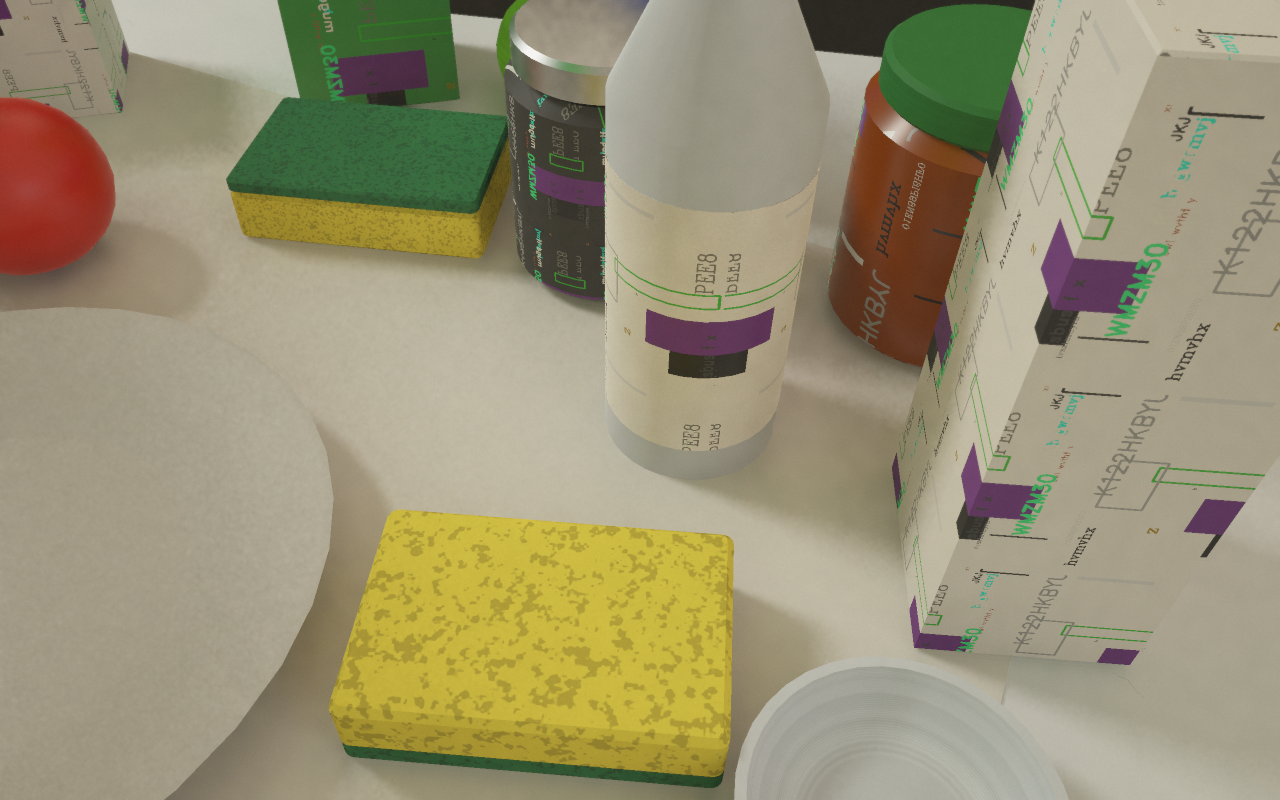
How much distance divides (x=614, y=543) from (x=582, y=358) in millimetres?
109

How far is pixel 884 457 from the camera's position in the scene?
36.2 centimetres

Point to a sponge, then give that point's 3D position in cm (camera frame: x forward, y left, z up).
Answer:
(374, 177), at (42.2, 10.9, 9.1)

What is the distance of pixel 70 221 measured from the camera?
15.49 inches

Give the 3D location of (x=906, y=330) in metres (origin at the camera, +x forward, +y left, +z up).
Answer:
(0.378, -0.098, 0.025)

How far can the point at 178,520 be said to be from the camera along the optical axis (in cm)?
33.0

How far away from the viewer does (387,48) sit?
1.621 feet

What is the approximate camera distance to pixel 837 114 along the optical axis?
52.4 cm

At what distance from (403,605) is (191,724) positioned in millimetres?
61

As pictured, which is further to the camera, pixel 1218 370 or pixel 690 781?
pixel 690 781

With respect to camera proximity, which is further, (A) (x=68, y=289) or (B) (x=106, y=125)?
(B) (x=106, y=125)

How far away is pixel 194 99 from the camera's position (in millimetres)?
517

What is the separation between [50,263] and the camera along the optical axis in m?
0.402

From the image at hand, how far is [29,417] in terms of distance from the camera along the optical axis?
35.6cm

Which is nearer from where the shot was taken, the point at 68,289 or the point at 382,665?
the point at 382,665

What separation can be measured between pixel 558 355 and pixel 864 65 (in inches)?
11.00

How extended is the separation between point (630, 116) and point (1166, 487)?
0.161 metres

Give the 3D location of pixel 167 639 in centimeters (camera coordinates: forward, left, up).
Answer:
(29.9, 13.7, -6.9)
